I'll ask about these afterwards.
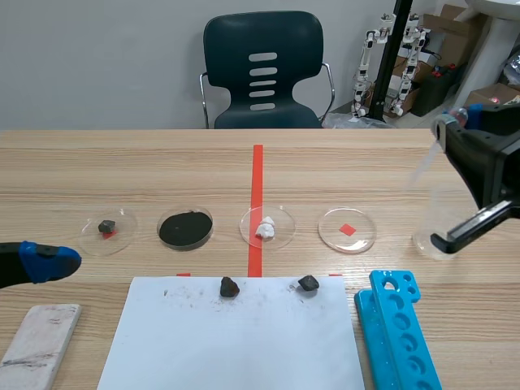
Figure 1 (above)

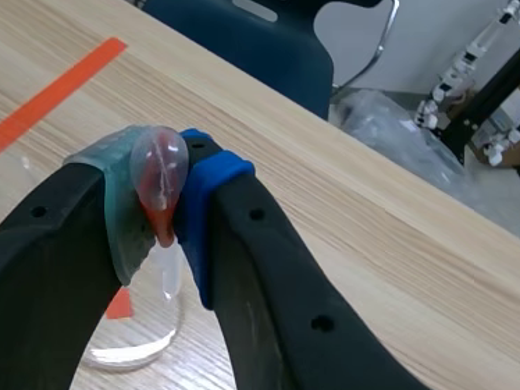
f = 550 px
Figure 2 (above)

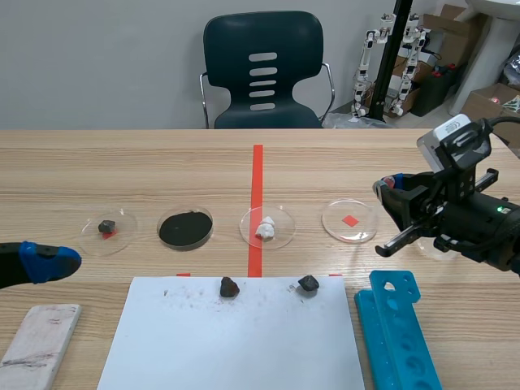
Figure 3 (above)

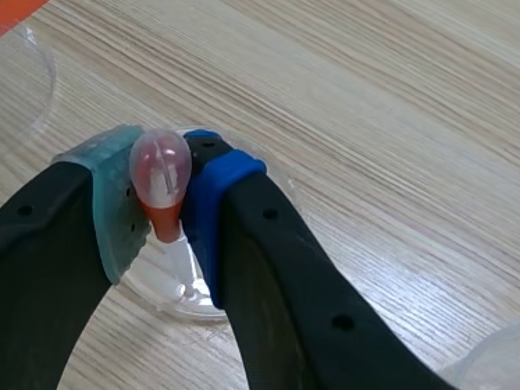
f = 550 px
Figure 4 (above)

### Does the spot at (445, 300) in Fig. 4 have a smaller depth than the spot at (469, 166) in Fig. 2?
yes

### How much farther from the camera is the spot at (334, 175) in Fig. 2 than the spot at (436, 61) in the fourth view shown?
199 mm

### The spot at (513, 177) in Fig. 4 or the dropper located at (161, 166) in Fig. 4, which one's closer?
the dropper located at (161, 166) in Fig. 4

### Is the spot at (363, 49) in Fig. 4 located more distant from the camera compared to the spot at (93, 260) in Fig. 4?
yes

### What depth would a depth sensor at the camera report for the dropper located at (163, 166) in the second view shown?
97 mm

